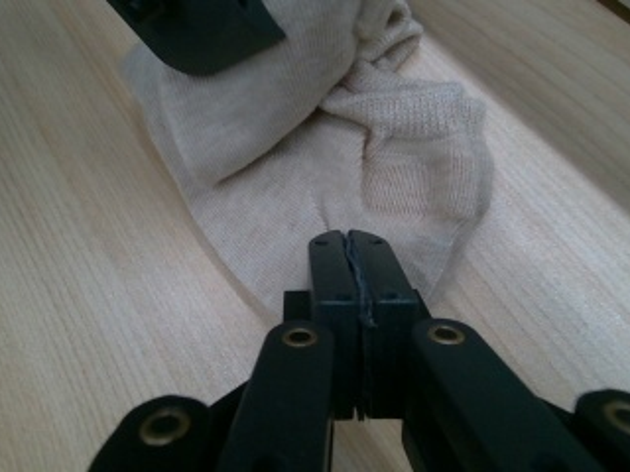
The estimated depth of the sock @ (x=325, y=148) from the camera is 107 mm.
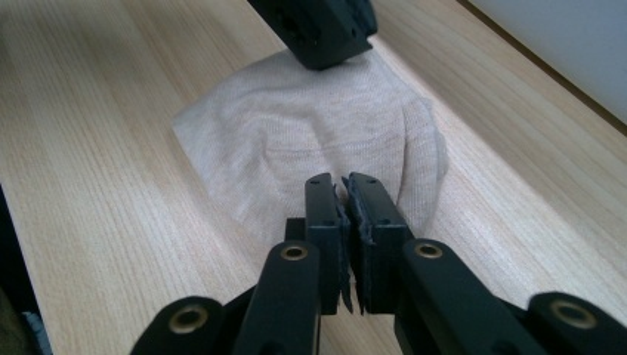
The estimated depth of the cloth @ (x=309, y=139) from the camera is 96 mm.
